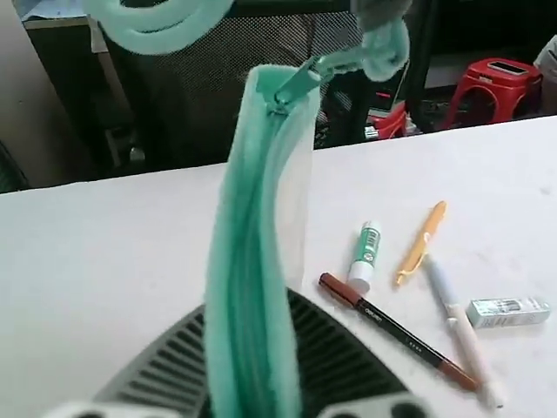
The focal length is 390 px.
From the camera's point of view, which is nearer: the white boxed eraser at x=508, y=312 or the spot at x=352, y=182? the white boxed eraser at x=508, y=312
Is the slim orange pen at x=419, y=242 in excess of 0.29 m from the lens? yes
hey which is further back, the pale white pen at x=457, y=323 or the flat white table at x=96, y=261 the flat white table
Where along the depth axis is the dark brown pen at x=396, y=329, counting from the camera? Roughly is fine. 0.30 m
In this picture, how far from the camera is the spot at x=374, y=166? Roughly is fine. 0.49 m
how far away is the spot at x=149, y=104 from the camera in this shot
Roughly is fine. 0.67 m
